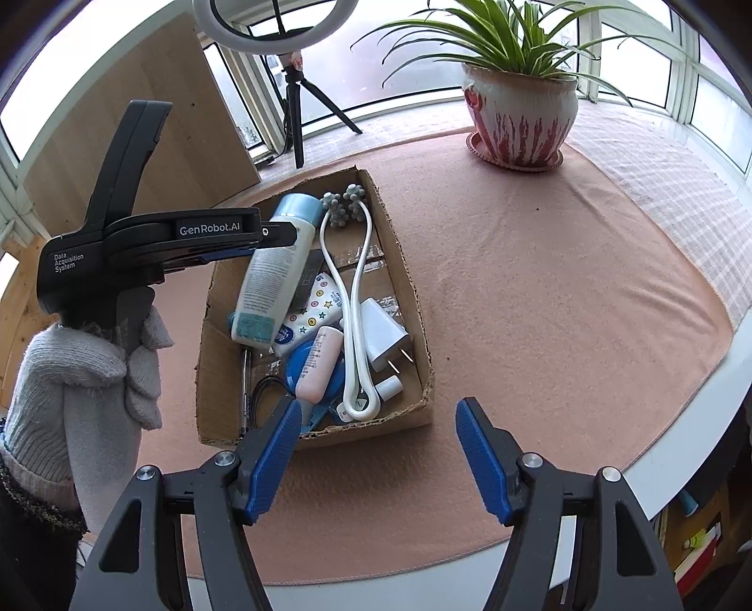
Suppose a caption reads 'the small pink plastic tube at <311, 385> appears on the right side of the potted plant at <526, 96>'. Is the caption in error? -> Yes
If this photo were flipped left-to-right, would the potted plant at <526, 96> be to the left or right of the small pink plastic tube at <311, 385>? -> Left
